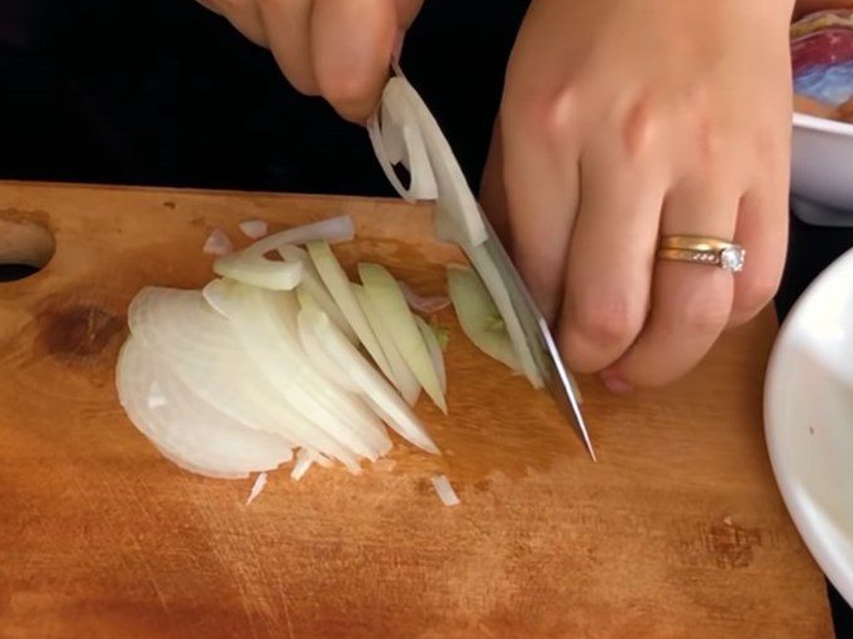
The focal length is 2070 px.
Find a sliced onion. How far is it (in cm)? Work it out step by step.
Position in the image: (222, 367)
Opposite edges: (136, 296), (353, 468)
Span in pixels = √((353 − 136)² + (468 − 296)²) = 277 px
Real span ≈ 7.4 cm
Distance = focal length × real span ÷ span in pixels = 2070 × 7.4 ÷ 277 = 55.3 cm
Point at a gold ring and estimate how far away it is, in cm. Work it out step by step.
Position in the image: (703, 252)
Opposite edges: (659, 246), (744, 257)
Span in pixels = √((744 − 659)² + (257 − 246)²) = 86 px
Real span ≈ 2.0 cm
Distance = focal length × real span ÷ span in pixels = 2070 × 2.0 ÷ 86 = 48.1 cm
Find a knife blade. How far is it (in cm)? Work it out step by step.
Position in the image: (533, 324)
Opposite edges: (396, 58), (594, 461)
Span in pixels = √((594 − 396)² + (461 − 58)²) = 449 px
Real span ≈ 11.4 cm
Distance = focal length × real span ÷ span in pixels = 2070 × 11.4 ÷ 449 = 52.6 cm
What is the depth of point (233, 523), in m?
0.526
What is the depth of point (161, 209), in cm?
59.7
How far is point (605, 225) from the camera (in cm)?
48.6
